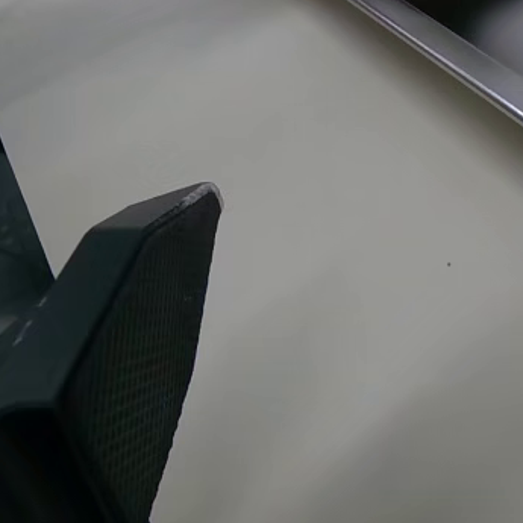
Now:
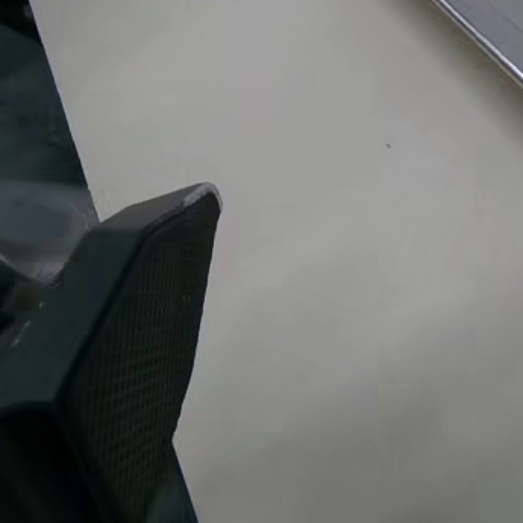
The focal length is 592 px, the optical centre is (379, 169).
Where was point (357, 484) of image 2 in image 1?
out of view
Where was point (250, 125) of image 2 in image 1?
[273, 254]
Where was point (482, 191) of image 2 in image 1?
out of view
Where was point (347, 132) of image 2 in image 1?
[394, 256]
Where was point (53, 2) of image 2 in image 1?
[20, 118]
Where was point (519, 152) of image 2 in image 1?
out of view
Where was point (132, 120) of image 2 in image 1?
hidden
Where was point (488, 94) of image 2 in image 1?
out of view
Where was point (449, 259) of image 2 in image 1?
out of view
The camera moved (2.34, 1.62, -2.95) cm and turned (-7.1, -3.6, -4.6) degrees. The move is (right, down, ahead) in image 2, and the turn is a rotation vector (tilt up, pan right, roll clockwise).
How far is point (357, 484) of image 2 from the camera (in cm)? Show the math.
In image 1: out of view, so can't triangulate
Depth by eye: about 12.6 cm
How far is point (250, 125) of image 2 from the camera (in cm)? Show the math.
In image 1: (273, 254)
Lens distortion: small
Corrected for the turn = (273, 254) rotated by (7.1, 3.6, 4.6) degrees = (308, 173)
Shift in x = 308 - 250 = 58 px
Pixels from centre = 308 - 379 = -71 px
Depth = (focal length * move right - pixels from centre * move ahead) / shift = (592 * 2.34 - (-71) * (-2.95)) / 58 = (1385.28 - 209.45) / 58 = 1175.83 / 58 = 20.3 cm
